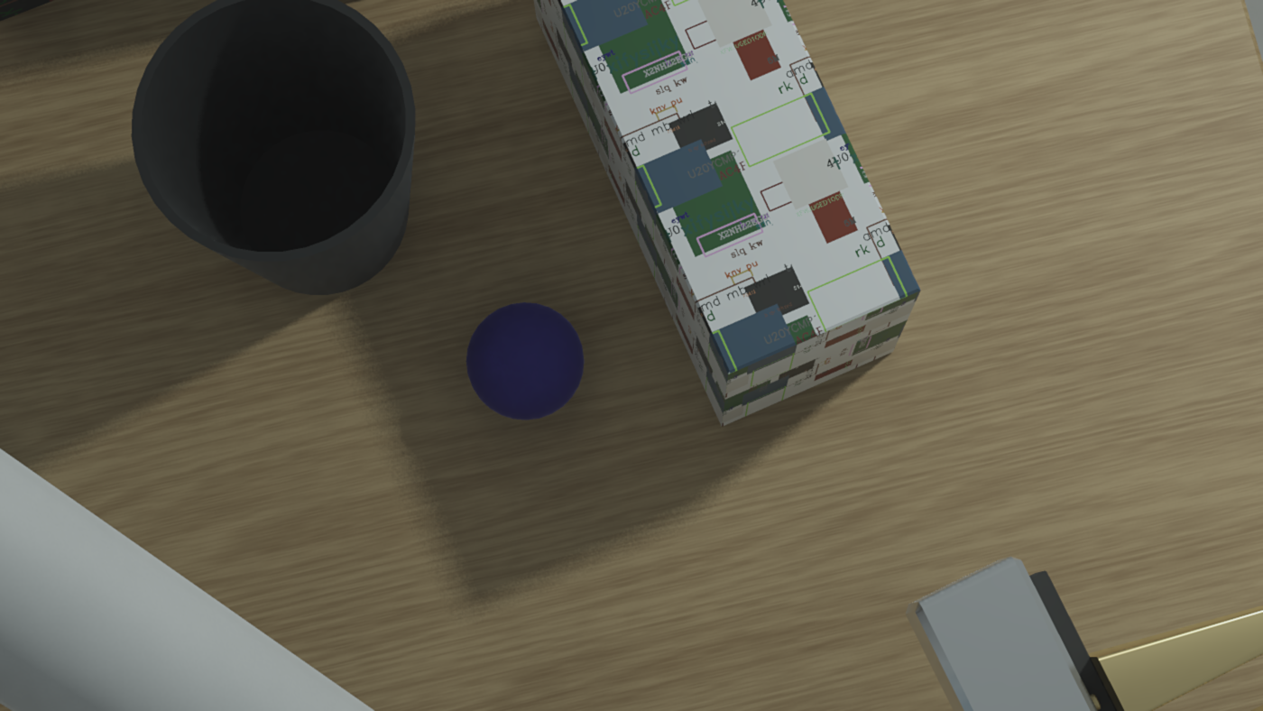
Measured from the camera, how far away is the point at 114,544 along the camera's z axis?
0.597 metres

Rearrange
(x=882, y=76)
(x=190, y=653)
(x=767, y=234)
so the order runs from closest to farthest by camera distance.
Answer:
(x=190, y=653), (x=767, y=234), (x=882, y=76)

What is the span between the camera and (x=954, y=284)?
869mm

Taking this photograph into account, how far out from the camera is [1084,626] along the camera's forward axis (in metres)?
0.846

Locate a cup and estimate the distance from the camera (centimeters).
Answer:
(281, 140), 87.8 centimeters

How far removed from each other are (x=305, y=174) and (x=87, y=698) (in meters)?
0.320

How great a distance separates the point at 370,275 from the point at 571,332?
77 mm

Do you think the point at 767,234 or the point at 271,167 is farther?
the point at 271,167

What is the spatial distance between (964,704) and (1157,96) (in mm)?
264

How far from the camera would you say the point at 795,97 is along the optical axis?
0.780 m

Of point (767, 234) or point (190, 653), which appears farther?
point (767, 234)

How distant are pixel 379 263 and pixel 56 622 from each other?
0.964 ft

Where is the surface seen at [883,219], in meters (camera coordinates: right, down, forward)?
(0.078, -0.042, 0.772)

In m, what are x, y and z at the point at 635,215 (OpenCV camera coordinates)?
(0.001, -0.047, 0.839)

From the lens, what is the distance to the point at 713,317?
30.19 inches

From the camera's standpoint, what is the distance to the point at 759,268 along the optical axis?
0.769 metres

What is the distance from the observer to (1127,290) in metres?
0.868

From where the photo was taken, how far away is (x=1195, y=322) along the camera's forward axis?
2.838ft
